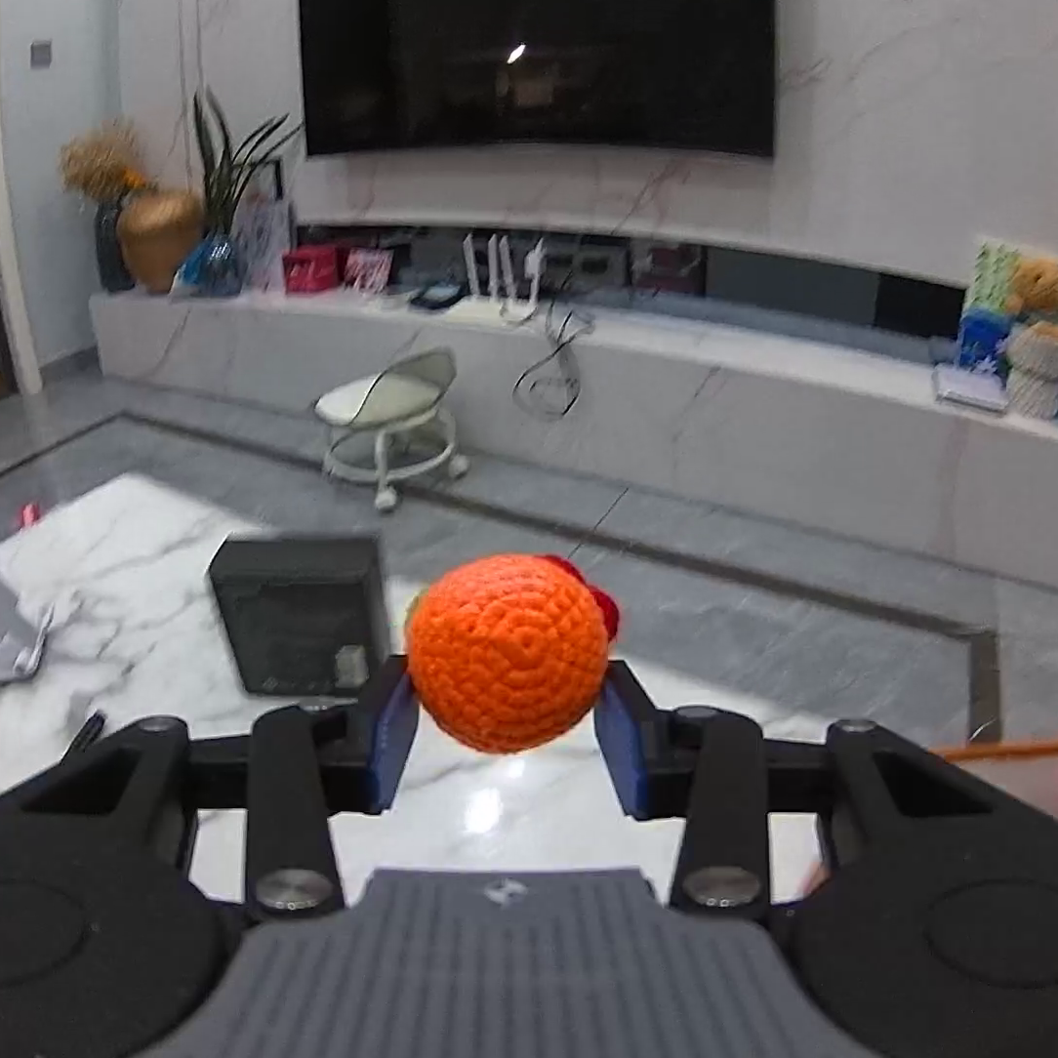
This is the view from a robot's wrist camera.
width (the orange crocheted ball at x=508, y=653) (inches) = 1.4
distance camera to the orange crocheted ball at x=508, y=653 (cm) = 11.8
